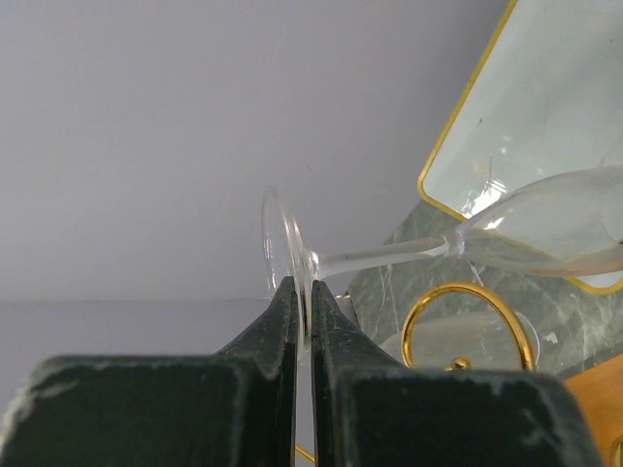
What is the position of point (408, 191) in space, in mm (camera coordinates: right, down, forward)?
(153, -70, 595)

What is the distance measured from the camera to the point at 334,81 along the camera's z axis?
419 millimetres

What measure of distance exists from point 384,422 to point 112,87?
420 mm

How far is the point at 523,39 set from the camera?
0.333 meters

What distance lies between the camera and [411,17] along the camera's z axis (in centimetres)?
38.0

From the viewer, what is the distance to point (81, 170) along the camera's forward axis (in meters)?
0.426

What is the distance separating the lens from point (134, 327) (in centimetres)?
60.4

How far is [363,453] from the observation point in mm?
29

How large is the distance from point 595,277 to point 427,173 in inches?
7.19

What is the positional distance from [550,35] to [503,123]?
0.077 metres

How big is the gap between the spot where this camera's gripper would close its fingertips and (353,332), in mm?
59

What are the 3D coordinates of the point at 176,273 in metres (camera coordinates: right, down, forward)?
(-0.215, 0.061, 0.611)

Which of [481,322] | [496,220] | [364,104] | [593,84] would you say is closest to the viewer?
[496,220]

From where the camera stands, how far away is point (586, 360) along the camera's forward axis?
15.01 inches

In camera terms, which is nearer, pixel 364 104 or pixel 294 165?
pixel 364 104

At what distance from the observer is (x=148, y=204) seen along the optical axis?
0.489m

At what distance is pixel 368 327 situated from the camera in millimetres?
714

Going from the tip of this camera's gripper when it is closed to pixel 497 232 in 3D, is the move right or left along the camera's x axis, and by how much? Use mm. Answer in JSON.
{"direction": "right", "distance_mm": 81}

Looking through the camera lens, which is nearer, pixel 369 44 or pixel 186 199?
pixel 369 44

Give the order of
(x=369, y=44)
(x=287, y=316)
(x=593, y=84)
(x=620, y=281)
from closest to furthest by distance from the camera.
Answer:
1. (x=287, y=316)
2. (x=593, y=84)
3. (x=620, y=281)
4. (x=369, y=44)

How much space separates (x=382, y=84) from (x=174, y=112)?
9.14 inches

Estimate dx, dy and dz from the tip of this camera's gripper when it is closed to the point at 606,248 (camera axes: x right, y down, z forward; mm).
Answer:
(135, -13, 24)

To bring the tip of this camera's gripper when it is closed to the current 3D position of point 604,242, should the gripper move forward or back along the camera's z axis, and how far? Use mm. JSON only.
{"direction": "forward", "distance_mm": 21}

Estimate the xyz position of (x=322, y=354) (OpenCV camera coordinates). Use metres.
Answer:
(0.002, 0.024, 0.077)

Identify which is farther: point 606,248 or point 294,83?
point 294,83

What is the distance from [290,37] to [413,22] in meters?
0.127

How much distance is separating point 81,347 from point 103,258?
0.140m
